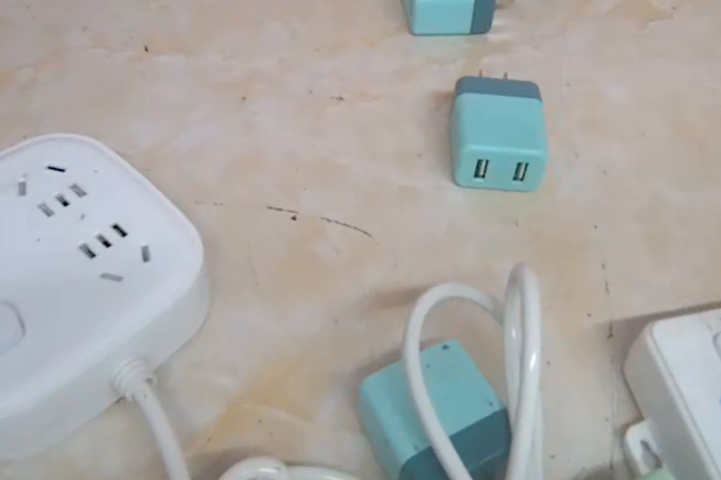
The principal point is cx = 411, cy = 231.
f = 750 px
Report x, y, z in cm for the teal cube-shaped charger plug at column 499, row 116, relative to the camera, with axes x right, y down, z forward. (3.0, -4.8, 33.6)
